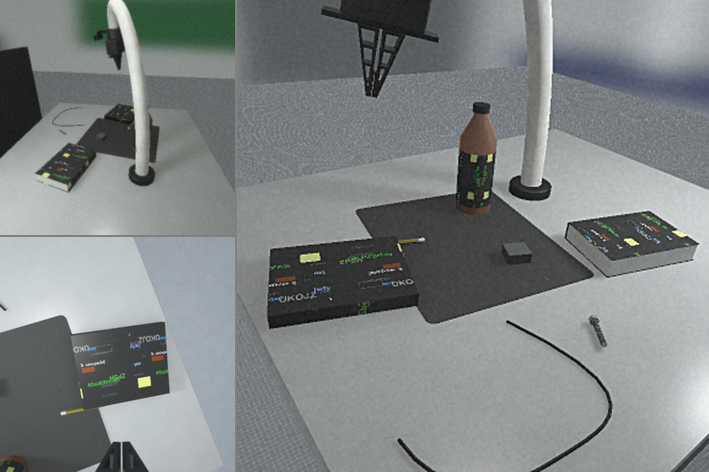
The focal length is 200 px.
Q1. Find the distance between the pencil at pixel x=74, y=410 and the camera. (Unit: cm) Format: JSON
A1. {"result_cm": 41.7}

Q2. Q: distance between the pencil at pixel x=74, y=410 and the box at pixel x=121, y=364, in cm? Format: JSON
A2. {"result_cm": 14.2}

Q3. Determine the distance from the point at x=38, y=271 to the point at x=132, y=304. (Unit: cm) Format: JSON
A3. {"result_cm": 18.6}

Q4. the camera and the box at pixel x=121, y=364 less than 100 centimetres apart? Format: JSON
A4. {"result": true}

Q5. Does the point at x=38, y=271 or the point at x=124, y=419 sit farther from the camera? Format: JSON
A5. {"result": "point at x=124, y=419"}

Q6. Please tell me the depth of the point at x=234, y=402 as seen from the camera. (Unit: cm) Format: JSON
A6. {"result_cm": 143.1}

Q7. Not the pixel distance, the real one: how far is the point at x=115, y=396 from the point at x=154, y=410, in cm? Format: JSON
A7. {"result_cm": 11.3}

